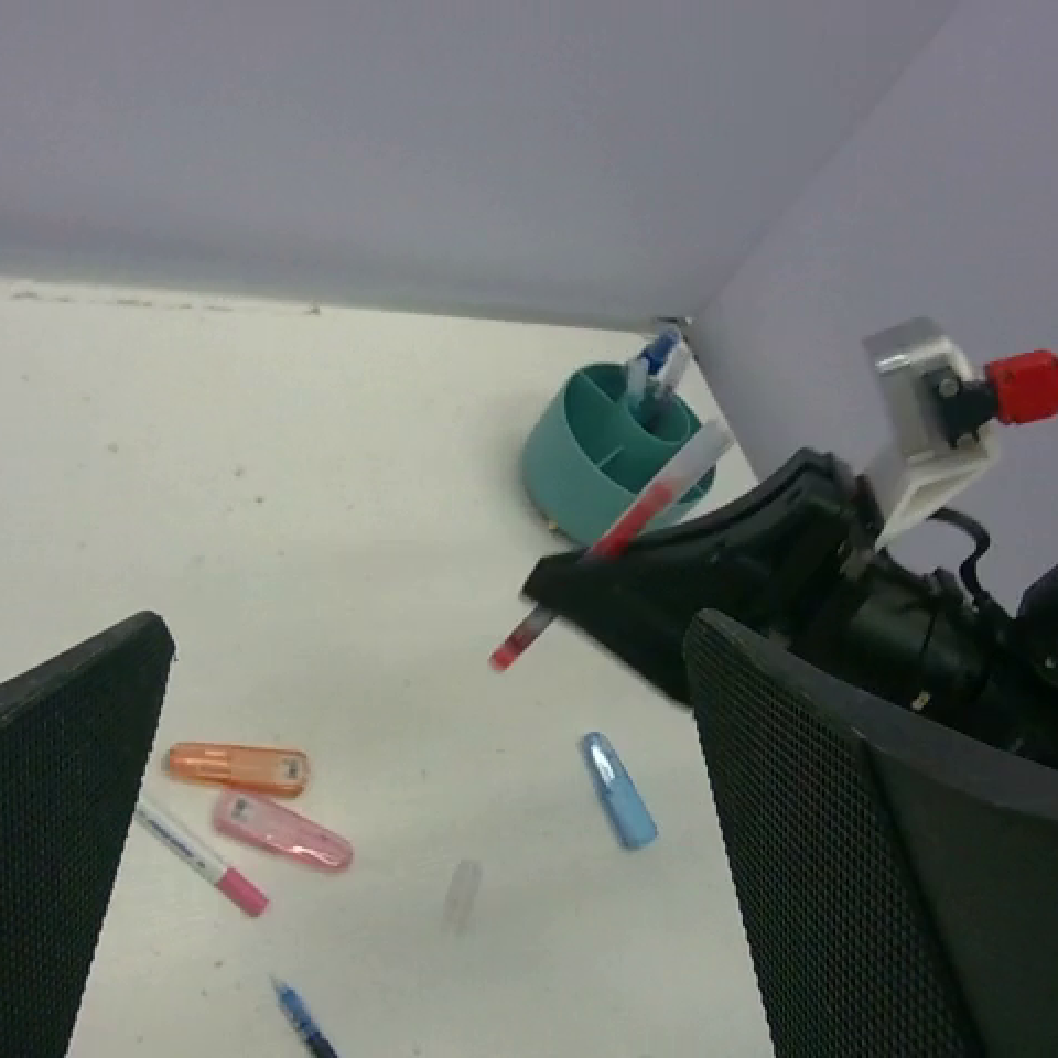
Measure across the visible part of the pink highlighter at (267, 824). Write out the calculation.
Actual size ≈ 8.6 cm
Edges: (216, 805), (351, 855)
Apparent size = √((351 − 216)² + (855 − 805)²) = 144 px
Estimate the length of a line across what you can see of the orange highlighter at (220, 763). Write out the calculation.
Actual size ≈ 8.4 cm
Edges: (168, 756), (307, 776)
Apparent size = √((307 − 168)² + (776 − 756)²) = 140 px
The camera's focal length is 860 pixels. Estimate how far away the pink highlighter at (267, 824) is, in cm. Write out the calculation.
Distance = focal length × actual size ÷ apparent size = 860 × 8.6 ÷ 144 = 51.4 cm
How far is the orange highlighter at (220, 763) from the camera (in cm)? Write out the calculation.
Distance = focal length × actual size ÷ apparent size = 860 × 8.4 ÷ 140 = 51.6 cm
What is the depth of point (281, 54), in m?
0.61
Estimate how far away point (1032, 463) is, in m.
0.72
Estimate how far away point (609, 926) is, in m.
0.57
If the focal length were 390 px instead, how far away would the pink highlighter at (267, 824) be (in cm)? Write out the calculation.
Distance = focal length × actual size ÷ apparent size = 390 × 8.6 ÷ 144 = 23.3 cm
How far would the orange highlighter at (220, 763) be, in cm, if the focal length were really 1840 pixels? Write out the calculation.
Distance = focal length × actual size ÷ apparent size = 1840 × 8.4 ÷ 140 = 110.4 cm
